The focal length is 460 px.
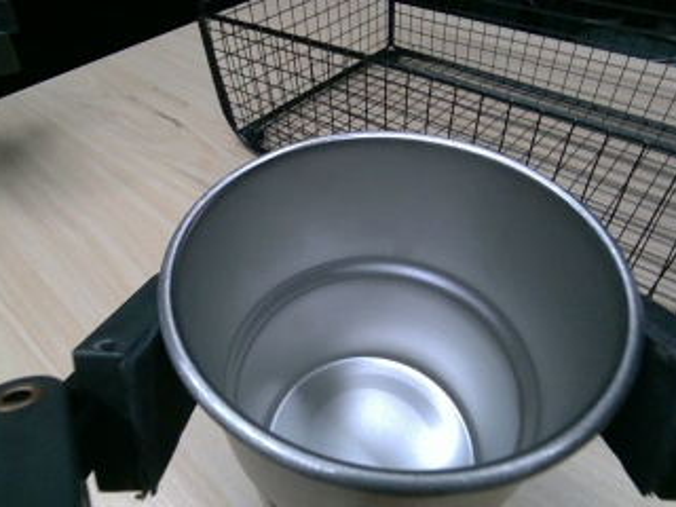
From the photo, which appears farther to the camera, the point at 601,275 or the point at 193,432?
the point at 193,432

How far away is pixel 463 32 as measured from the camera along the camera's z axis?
1.611ft

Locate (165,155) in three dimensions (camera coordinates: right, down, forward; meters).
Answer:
(-0.138, -0.079, 0.366)

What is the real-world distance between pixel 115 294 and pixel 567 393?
255 mm

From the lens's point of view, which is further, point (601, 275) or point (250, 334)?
point (250, 334)

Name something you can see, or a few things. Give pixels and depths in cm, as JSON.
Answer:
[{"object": "steel cup", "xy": [400, 315], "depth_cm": 11.7}]

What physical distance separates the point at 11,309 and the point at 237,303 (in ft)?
0.792

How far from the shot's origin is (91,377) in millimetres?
61

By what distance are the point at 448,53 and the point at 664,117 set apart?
0.639 feet

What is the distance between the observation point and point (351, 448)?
0.108 m

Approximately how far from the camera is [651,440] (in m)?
0.065

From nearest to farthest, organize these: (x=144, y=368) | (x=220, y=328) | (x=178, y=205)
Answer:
(x=144, y=368) → (x=220, y=328) → (x=178, y=205)

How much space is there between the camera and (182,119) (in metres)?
0.404

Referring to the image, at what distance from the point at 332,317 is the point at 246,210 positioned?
4.2cm

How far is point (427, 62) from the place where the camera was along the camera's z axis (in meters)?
0.445

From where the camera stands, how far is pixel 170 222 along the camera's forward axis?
307 millimetres

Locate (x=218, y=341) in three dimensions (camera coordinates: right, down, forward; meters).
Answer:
(-0.023, 0.017, 0.087)

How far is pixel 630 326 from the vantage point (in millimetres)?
63
